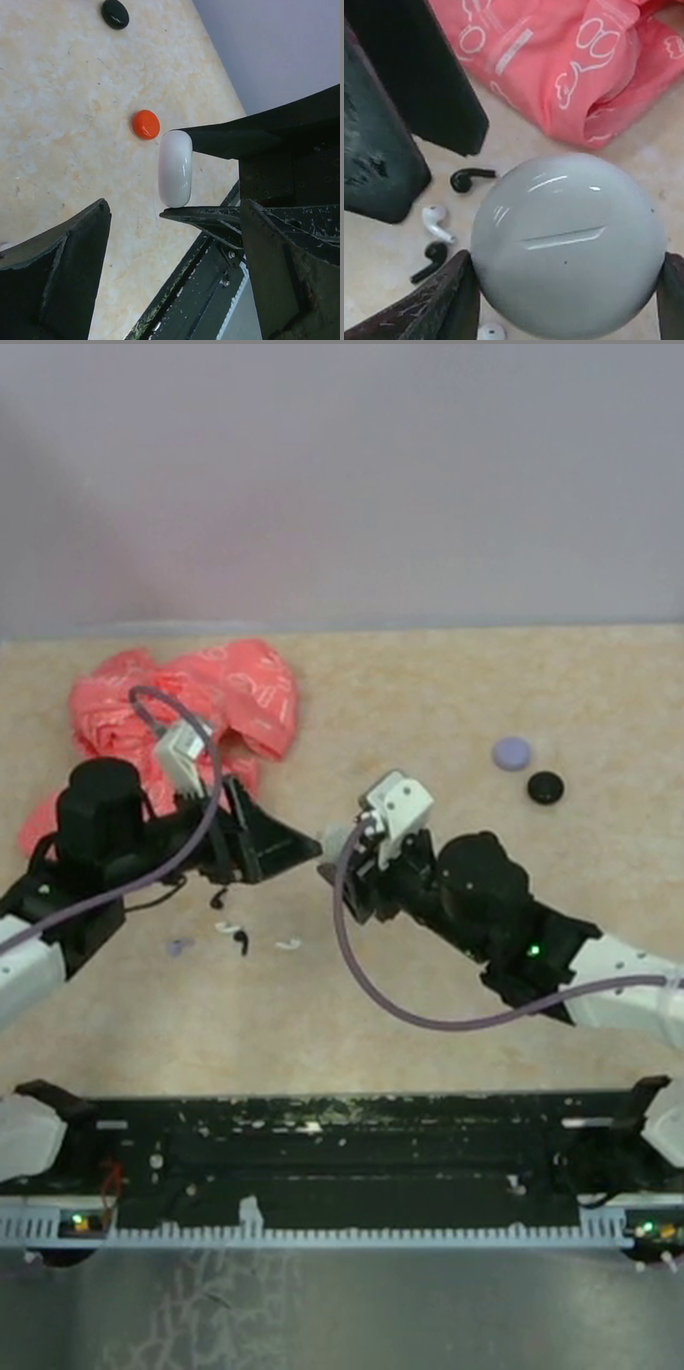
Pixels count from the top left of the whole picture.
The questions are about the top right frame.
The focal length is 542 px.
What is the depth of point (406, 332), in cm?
9.0
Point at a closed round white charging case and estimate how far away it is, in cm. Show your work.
Position in the image: (567, 248)
Edge pixels: (477, 276), (658, 218)
Size in the image = sqrt((658 - 477)^2 + (276 - 218)^2) = 190 px
Real size: about 4.7 cm
Depth = focal length * real size / size in the image = 542 * 4.7 / 190 = 13.4 cm
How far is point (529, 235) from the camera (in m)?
0.128
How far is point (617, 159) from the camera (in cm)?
40.6
